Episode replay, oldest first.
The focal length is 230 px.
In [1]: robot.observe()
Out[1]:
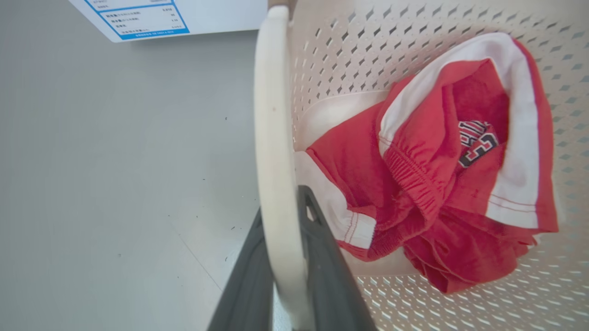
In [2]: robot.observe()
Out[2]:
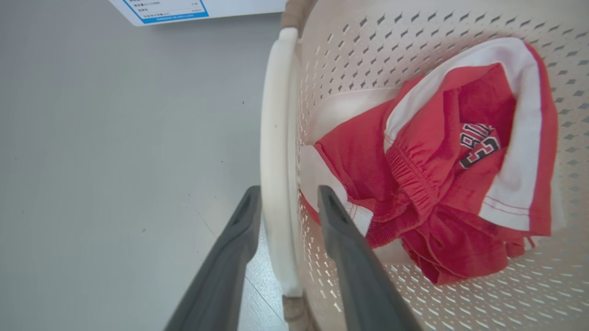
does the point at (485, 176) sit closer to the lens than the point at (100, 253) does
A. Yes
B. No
A
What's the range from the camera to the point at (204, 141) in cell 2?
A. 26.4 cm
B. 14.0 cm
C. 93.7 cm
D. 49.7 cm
A
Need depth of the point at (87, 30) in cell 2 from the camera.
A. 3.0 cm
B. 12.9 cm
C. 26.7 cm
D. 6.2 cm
C
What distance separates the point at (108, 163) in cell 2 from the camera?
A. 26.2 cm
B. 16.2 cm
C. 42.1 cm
A
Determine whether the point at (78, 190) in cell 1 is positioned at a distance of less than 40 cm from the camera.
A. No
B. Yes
B
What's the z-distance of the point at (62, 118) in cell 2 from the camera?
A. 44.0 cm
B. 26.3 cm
B
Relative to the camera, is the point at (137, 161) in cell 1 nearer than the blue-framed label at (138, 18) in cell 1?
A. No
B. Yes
A
